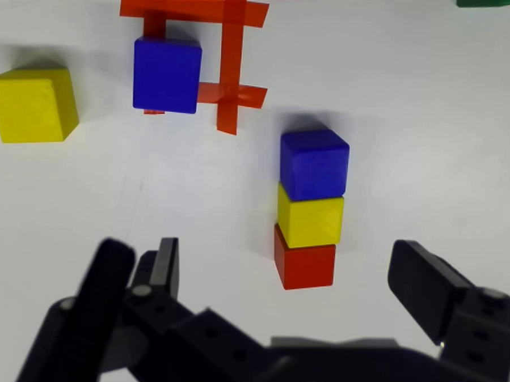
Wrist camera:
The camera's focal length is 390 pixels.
### Assuming the lens faces north, is the yellow block located at (29, 92) east or west of the blue block located at (168, 58)?
west

### If the yellow block located at (29, 92) were knocked straight sideways toward the closer of the photo's left and right edges, which edge would it head for, right or left?
left

### Scanning the image like a line of Arabic text, which would you come to first, the blue block located at (168, 58) or the red cube located at (304, 264)?
the red cube

